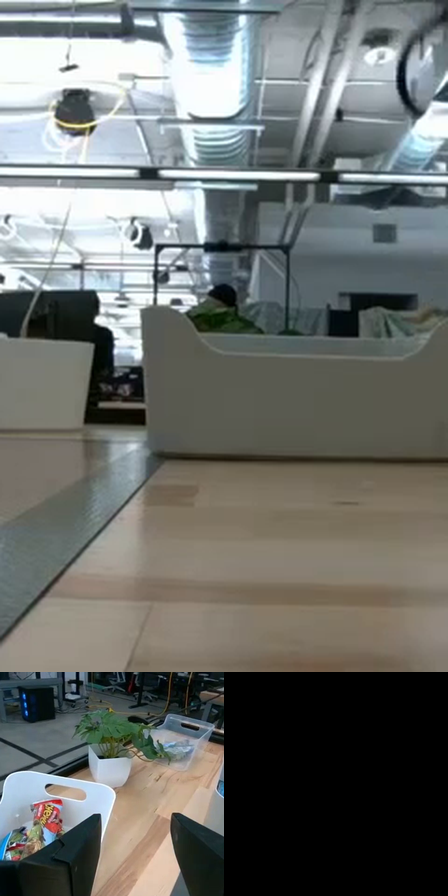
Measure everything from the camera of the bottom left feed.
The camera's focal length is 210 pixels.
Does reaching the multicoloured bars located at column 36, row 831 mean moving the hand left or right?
left

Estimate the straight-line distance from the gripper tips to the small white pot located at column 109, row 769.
10.4 in

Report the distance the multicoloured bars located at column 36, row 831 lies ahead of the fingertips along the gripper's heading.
3.8 in

